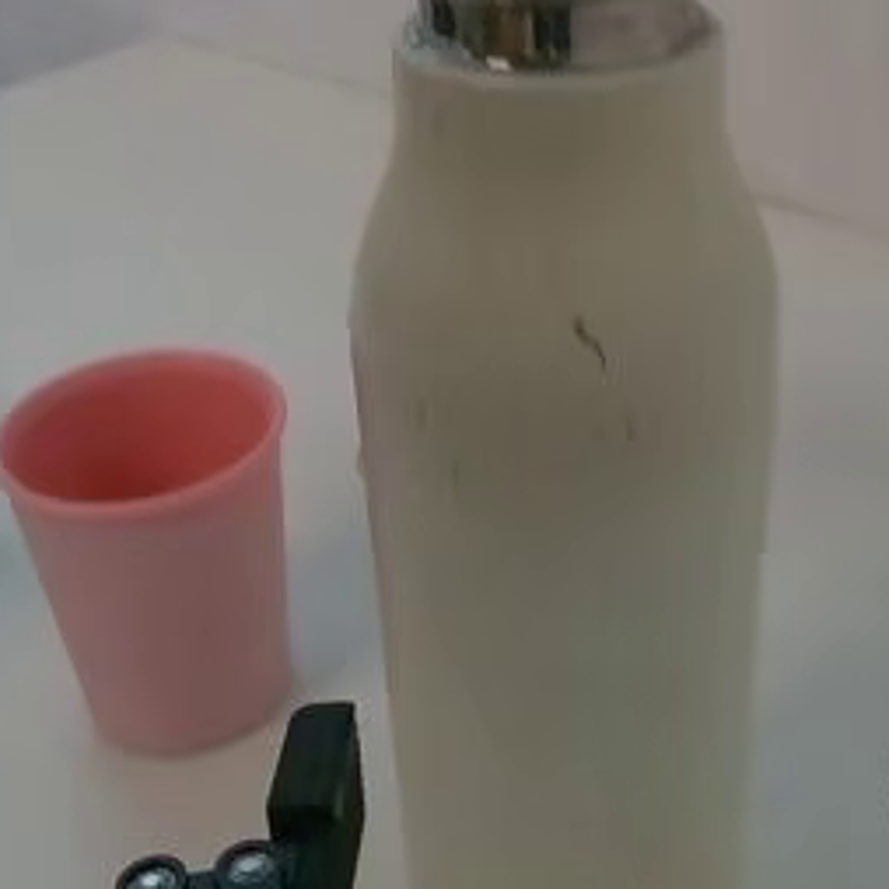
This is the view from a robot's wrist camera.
- narrower than 3 cm, the cup lid?
= No.
- For the thermos and the cup lid, whose distance to the camera is larger?
= cup lid
